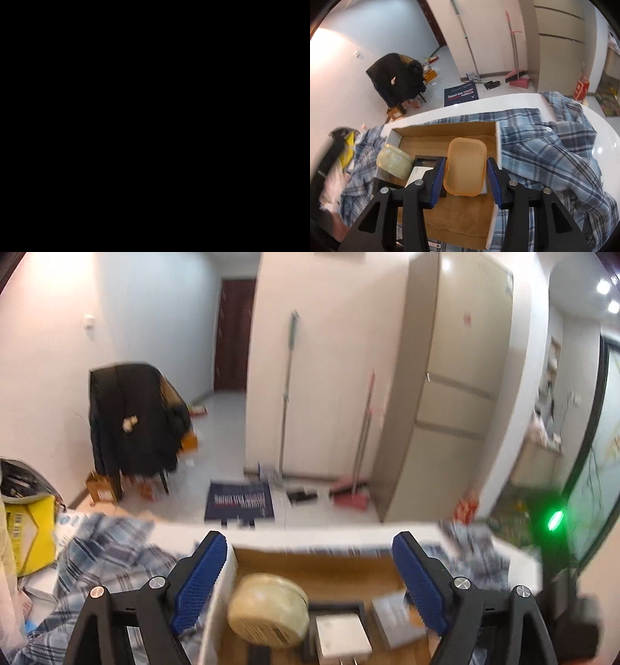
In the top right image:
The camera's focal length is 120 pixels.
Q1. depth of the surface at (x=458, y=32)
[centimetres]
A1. About 101.7 cm

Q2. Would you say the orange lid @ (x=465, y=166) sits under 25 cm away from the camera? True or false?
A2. True

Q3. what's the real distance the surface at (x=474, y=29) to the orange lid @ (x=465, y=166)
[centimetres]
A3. About 141.0 cm

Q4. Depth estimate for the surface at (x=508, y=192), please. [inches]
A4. About 2.7 in

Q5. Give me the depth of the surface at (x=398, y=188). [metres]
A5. About 0.184 m

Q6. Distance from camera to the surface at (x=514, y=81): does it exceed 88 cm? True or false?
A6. True

